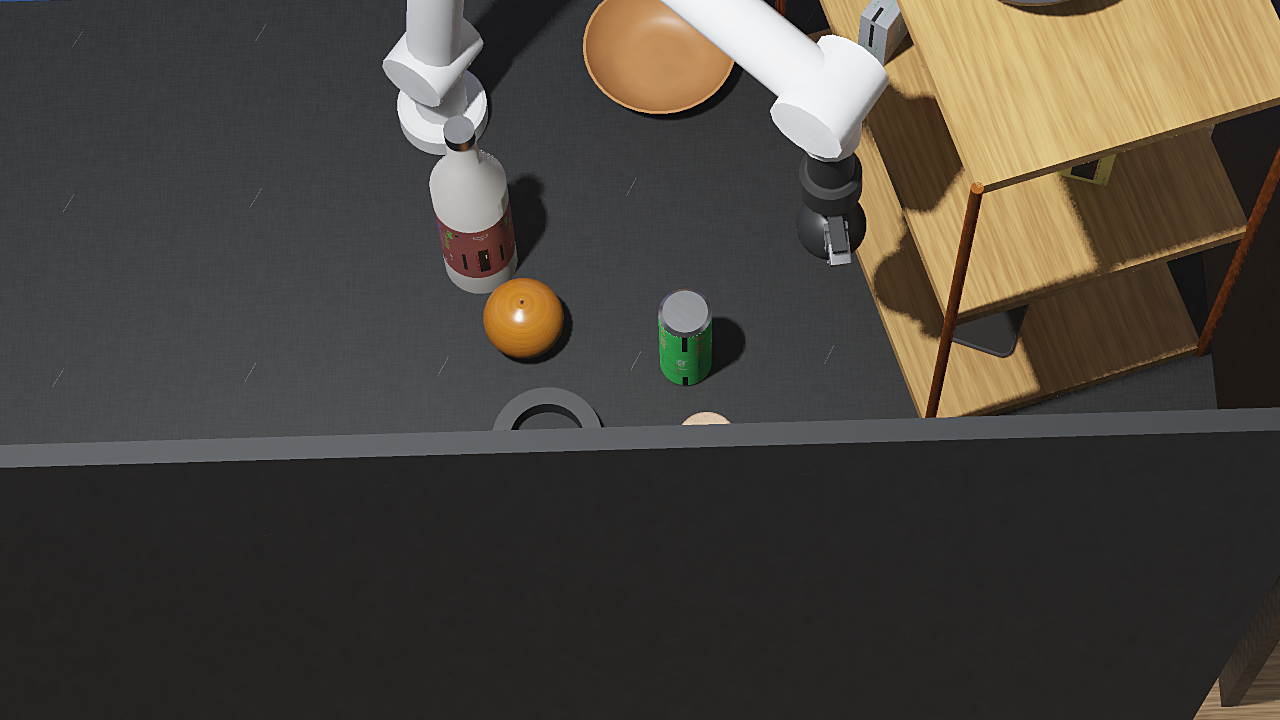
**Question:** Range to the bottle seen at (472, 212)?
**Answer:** 9.2 feet.

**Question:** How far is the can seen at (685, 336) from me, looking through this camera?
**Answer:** 9.3 feet.

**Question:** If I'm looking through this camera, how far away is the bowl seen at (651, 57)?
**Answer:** 10.1 feet.

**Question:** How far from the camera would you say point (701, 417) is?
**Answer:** 9.2 feet.

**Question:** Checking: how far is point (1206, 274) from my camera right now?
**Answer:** 11.8 feet.

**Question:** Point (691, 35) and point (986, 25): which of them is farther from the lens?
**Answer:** Point (691, 35).

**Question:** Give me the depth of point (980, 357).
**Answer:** 9.6 feet.

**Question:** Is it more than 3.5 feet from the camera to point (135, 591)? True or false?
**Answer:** True.

